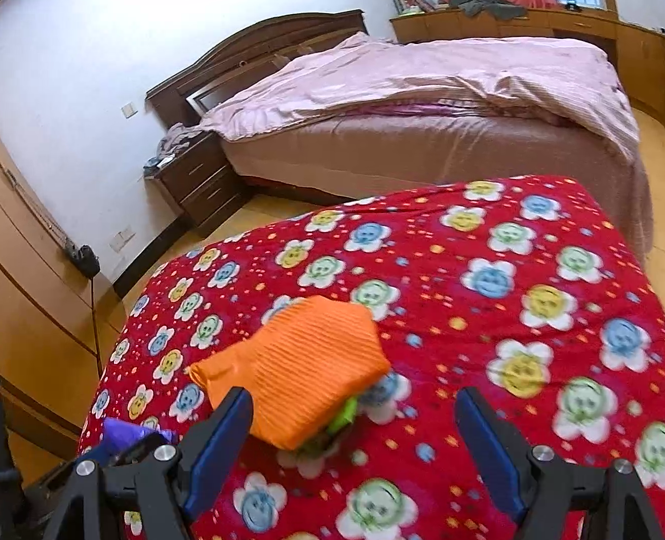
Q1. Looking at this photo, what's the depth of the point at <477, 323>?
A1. Estimated at 17.9 cm.

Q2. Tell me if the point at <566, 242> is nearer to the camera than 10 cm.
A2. no

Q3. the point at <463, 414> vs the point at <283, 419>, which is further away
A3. The point at <283, 419>, I'd say.

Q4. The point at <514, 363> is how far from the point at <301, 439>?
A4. I'd say 12.4 cm.

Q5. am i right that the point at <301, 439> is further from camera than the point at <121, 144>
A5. no

